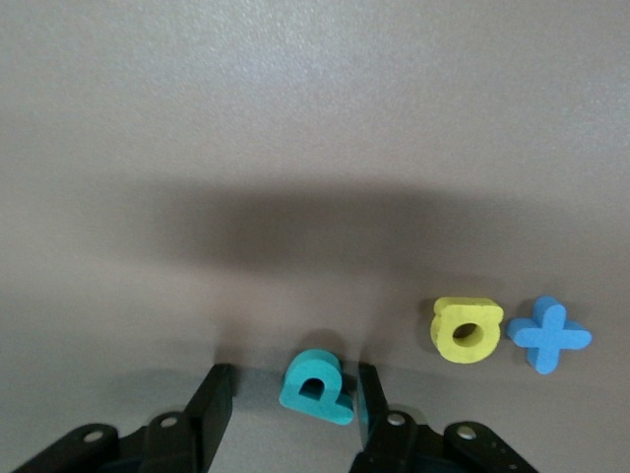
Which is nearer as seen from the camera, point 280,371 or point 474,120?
point 474,120

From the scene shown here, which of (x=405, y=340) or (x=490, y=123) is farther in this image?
(x=405, y=340)

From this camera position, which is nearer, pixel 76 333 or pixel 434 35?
pixel 434 35

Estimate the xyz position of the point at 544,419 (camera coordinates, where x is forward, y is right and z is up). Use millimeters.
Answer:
(164, 98, -77)

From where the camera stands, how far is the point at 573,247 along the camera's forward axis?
5.60 inches

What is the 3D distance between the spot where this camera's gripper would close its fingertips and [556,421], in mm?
115

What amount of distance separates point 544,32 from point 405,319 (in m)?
0.109

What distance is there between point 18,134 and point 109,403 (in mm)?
107

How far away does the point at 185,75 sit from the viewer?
0.122 m

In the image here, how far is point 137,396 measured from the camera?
6.09 inches

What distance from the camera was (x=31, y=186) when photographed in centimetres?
13.0

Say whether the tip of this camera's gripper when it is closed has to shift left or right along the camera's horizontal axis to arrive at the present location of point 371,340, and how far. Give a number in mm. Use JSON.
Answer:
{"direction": "right", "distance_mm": 31}

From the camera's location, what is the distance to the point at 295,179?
132 millimetres

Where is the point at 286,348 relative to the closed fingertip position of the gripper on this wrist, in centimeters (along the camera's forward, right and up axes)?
(-1.4, -0.2, 2.0)

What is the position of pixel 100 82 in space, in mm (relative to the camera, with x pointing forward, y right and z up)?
(122, -70, 51)

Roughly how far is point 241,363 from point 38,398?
0.277 ft

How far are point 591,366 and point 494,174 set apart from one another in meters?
0.094

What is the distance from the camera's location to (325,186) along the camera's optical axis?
133 millimetres

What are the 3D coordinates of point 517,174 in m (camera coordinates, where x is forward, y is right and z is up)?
(0.134, 0.070, 0.023)

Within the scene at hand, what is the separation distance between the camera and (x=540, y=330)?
14.3 centimetres

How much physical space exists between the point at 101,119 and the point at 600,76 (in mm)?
166

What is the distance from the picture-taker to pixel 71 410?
0.511 feet

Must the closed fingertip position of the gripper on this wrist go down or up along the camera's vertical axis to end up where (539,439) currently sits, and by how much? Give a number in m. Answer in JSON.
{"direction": "down", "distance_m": 0.026}

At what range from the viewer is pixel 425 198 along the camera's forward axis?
0.135 metres

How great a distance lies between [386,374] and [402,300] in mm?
34
